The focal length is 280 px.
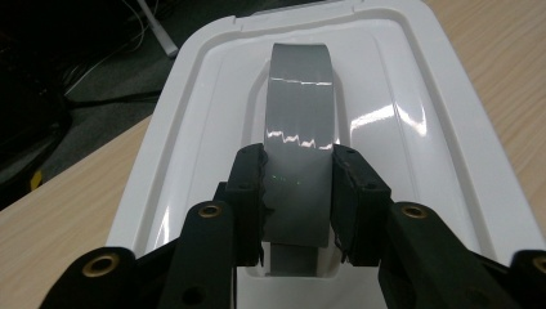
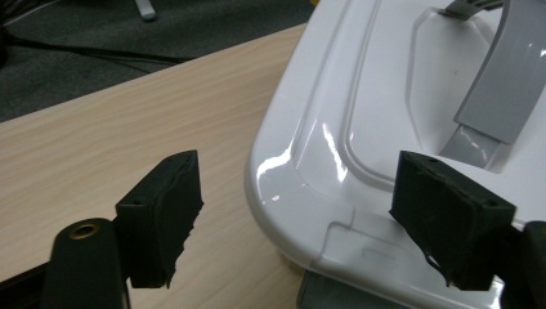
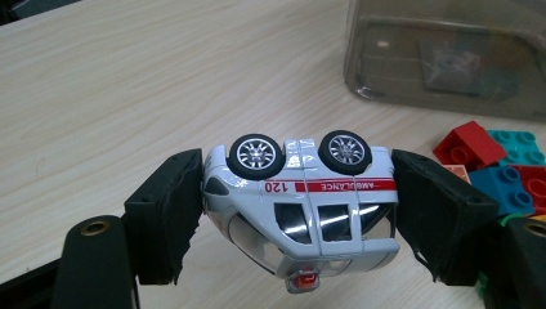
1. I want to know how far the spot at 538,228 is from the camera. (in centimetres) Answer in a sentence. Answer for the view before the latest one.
Looking through the camera, the spot at 538,228 is about 6 centimeters away.
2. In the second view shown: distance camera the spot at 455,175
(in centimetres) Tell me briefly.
The depth of the spot at 455,175 is 8 centimeters.
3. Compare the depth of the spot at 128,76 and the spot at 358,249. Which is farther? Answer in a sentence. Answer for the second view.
Looking at the spot at 128,76 and the spot at 358,249, the one further back is the spot at 128,76.
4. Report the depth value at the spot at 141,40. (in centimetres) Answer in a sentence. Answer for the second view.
The camera sees the spot at 141,40 at a depth of 135 centimeters.
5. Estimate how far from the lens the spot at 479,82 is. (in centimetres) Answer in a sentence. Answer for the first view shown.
In camera coordinates, the spot at 479,82 has a depth of 29 centimeters.
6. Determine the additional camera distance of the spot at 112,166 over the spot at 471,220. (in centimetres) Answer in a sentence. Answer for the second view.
Relative to the spot at 471,220, the spot at 112,166 is further back by 19 centimeters.
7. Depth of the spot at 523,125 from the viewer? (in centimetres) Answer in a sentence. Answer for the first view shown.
Relative to the camera, the spot at 523,125 sits at a depth of 26 centimeters.
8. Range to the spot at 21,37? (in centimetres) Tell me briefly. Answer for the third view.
The depth at the spot at 21,37 is 30 centimeters.
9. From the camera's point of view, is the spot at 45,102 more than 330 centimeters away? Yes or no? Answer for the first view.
no
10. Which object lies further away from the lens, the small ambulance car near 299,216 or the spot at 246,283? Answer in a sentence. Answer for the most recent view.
Between the spot at 246,283 and the small ambulance car near 299,216, the one that lies farther from the camera is the spot at 246,283.
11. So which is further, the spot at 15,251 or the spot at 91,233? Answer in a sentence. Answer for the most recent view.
Of the spot at 15,251 and the spot at 91,233, the one sitting further away is the spot at 15,251.
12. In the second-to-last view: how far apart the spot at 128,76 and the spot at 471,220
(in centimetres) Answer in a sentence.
distance from the spot at 128,76 to the spot at 471,220 is roughly 138 centimeters
